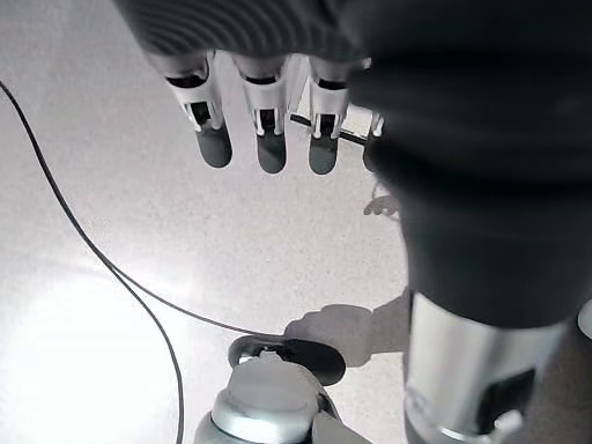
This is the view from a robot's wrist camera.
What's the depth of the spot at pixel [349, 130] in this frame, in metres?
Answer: about 0.680 metres
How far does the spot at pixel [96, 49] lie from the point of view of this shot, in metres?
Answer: about 0.674 metres
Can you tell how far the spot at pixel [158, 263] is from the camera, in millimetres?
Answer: about 597 millimetres
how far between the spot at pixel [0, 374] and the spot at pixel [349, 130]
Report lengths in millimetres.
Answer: about 720 millimetres
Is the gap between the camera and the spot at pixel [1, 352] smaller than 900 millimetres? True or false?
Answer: true
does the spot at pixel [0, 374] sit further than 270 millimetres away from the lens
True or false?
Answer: true
